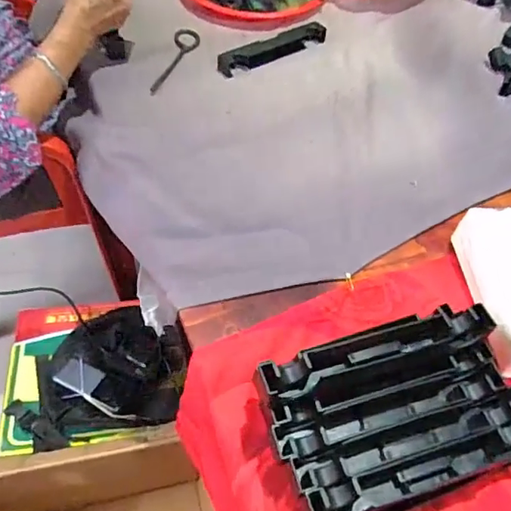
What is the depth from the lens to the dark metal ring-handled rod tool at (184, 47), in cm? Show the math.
Opposite edges: (199, 35), (150, 89)
Actual size across the line of sight ≈ 10.9 cm
Apparent size = √((199 − 150)² + (89 − 35)²) = 73 px
Focal length ≈ 500 px
Depth = focal length × actual size ÷ apparent size = 500 × 10.9 ÷ 73 = 74.7 cm
